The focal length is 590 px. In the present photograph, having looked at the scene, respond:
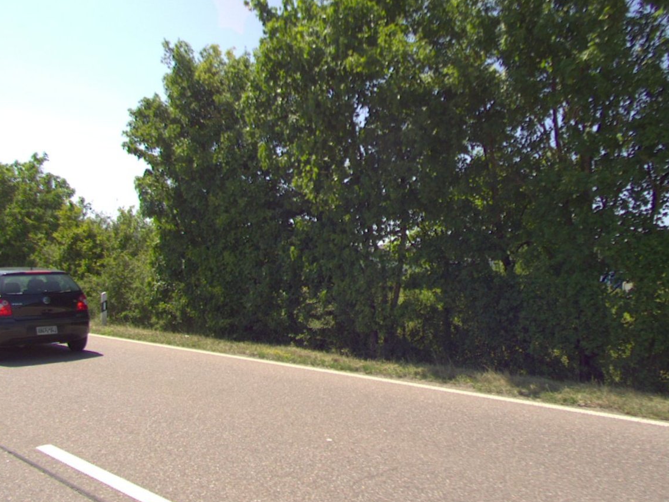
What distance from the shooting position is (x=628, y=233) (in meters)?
7.68

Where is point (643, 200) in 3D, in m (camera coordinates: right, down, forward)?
(4.03, -0.65, 7.63)

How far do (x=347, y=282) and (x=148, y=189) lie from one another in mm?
7012

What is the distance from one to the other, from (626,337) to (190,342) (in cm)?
756

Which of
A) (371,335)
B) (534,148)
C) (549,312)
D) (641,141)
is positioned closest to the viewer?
(641,141)

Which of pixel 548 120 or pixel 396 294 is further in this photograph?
pixel 396 294

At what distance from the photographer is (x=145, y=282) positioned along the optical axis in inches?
619

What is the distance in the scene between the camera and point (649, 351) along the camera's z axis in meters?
7.93

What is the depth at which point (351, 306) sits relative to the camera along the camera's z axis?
1069cm

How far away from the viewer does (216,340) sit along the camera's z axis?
12119 mm

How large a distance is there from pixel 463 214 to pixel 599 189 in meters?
1.99

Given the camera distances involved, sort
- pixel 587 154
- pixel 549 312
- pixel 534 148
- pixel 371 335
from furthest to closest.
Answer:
pixel 371 335 > pixel 534 148 > pixel 587 154 > pixel 549 312

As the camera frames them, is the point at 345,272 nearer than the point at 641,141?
No

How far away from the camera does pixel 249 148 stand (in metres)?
13.1

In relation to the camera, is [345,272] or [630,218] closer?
[630,218]

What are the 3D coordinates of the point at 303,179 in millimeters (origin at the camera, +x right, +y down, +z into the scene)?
(-548, -1219, 10414)

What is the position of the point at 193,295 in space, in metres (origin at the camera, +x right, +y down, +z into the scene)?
(-3.45, 1.05, 14.41)

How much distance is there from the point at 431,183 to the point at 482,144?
4.04 ft

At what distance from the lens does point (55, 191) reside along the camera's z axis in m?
24.6

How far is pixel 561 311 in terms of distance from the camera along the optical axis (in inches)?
322

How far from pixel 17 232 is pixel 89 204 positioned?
3913mm

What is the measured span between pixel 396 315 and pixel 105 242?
12840 millimetres

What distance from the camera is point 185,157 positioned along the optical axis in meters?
12.9
